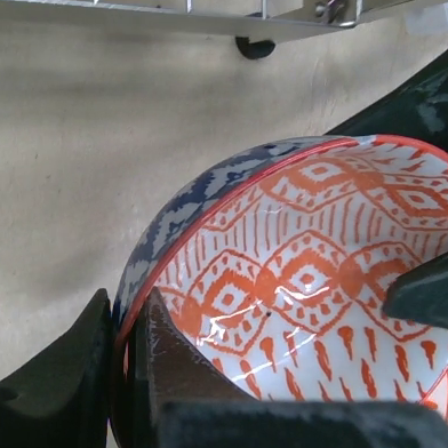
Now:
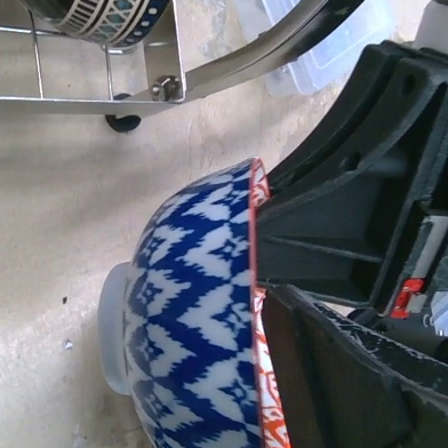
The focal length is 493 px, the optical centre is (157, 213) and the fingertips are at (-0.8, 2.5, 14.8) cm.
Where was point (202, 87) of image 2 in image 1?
[381, 9]
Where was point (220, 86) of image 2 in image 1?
[388, 12]
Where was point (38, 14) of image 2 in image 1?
out of view
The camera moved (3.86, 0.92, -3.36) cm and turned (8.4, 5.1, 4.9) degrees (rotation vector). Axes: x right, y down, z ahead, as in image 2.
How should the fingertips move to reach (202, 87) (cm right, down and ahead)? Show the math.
Same point in image 1: (381, 9)
Lens distortion: small
Corrected for the turn = (381, 9) rotated by (-8.4, -5.1, -4.9) degrees = (307, 80)
Disparity in x = 307 − 202 = 105 px
Pixels from centre = 307 − 157 = 150 px
Depth = (focal length × move right − pixels from centre × move ahead) ÷ disparity = (493 × 3.86 − 150 × (-3.36)) ÷ 105 = (1902.98 − (-504)) ÷ 105 = 2406.98 ÷ 105 = 22.9 cm
Right of the camera = (x − centre x) × depth ÷ focal length = (202 − 157) × 22.9 ÷ 493 = 2.1 cm
Down from the camera = (y − centre y) × depth ÷ focal length = (87 − 213) × 22.9 ÷ 493 = -5.9 cm
From the fingertips = (right, down, depth) − fingertips = (2.1, -5.9, 22.9) − (-0.8, 2.5, 14.8) = (2.9, -8.4, 8.1) cm
Between the fingers? no
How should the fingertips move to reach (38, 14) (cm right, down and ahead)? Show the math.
Same point in image 1: out of view, so can't triangulate
Depth ≈ 20.4 cm
Right of the camera = (x − centre x) × depth ÷ focal length = (38 − 157) × 20.4 ÷ 493 = -4.9 cm
Down from the camera = (y − centre y) × depth ÷ focal length = (14 − 213) × 20.4 ÷ 493 = -8.2 cm
From the fingertips = (right, down, depth) − fingertips = (-4.9, -8.2, 20.4) − (-0.8, 2.5, 14.8) = (-4.1, -10.7, 5.6) cm
Between the fingers? no
